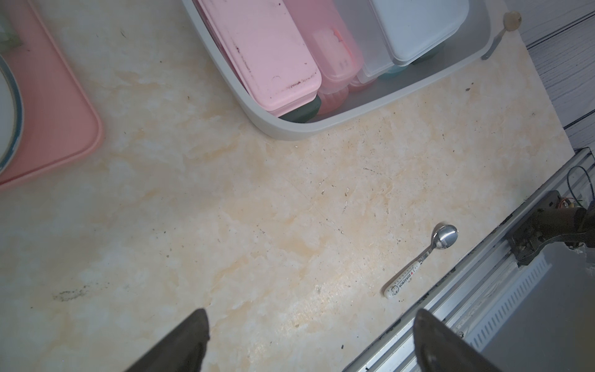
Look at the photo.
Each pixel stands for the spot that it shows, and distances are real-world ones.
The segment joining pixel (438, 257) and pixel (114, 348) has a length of 47.1 cm.
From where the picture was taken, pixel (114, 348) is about 22.8 cm away.
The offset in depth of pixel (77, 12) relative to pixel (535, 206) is -18.1 cm.
